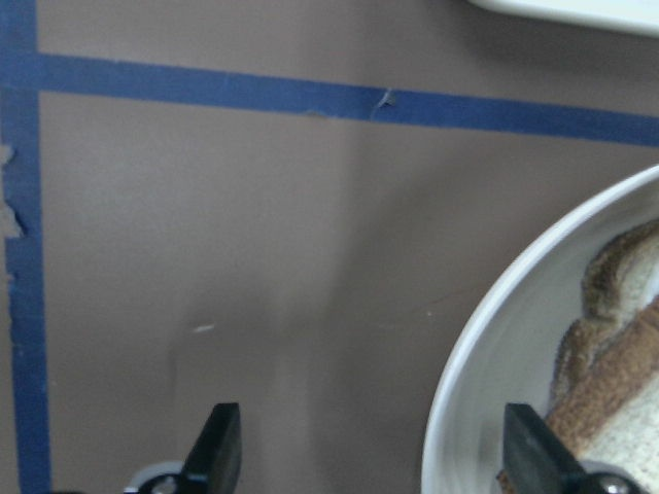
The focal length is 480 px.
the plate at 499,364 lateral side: right
